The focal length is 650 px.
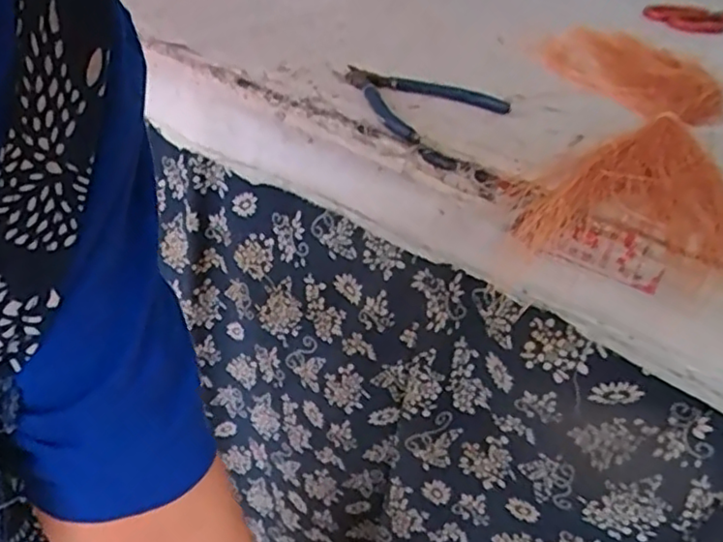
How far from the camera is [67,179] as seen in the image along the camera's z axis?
0.201 m

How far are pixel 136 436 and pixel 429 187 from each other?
30.6 centimetres

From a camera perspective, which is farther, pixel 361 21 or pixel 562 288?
pixel 361 21

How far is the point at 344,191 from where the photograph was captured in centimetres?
55.0

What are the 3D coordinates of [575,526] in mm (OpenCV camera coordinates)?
(182, 218, 561)

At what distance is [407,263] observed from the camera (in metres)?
0.543

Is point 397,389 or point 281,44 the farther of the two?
point 281,44

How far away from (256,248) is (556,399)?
31.5 cm

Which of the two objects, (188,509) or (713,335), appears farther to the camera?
(713,335)

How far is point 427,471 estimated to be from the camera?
62.1cm

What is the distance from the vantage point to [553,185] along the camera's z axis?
0.464m

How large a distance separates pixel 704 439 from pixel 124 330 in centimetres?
40.1

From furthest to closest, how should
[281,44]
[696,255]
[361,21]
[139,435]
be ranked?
1. [281,44]
2. [361,21]
3. [696,255]
4. [139,435]

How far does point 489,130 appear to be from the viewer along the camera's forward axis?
534 mm

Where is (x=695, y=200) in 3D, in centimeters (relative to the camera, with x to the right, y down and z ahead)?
(23.0, -4.8, 45.8)

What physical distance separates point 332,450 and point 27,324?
1.774 ft

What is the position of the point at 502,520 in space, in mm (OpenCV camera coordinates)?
(134, 238, 624)

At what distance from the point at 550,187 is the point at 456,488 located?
0.334 m

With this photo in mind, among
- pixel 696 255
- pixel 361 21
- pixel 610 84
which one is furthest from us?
pixel 361 21

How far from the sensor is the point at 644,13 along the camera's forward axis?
3.407ft

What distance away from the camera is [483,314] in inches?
20.59

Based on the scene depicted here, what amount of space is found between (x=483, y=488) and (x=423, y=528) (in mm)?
91

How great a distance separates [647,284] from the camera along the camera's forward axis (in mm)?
433
